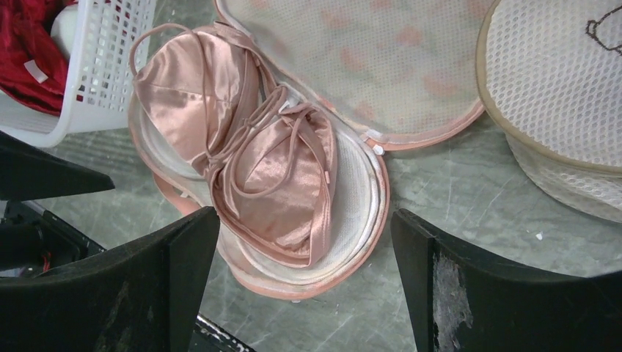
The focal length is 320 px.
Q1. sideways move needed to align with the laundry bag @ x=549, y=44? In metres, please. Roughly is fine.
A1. 0.16 metres right, more or less.

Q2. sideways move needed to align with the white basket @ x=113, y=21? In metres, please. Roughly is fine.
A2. 0.21 metres left, more or less.

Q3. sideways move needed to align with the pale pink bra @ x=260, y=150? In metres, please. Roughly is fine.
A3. 0.04 metres left, more or less.

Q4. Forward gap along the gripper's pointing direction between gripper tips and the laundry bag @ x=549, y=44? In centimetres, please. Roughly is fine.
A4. 12 centimetres ahead.

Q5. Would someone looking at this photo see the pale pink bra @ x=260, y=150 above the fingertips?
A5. Yes.

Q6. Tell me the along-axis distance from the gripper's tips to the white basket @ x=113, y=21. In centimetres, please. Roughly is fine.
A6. 25 centimetres forward.

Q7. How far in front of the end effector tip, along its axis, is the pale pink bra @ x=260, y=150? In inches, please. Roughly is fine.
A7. 4 inches from the fingertips.

